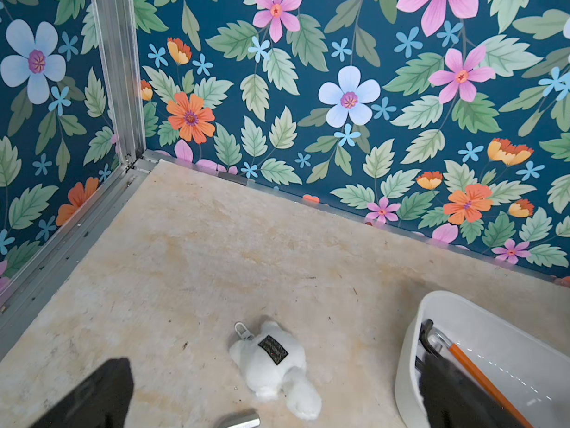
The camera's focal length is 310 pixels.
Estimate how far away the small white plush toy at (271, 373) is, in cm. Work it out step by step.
Physical size ≈ 6.5 cm
Edges: (248, 387), (305, 354)
Size in pixels = √((305 − 248)² + (387 − 354)²) = 66 px
Distance = focal length × physical size ÷ size in pixels = 310 × 6.5 ÷ 66 = 30.5 cm
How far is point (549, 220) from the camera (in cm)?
51.3
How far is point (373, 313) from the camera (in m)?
0.43
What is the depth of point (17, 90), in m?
0.35
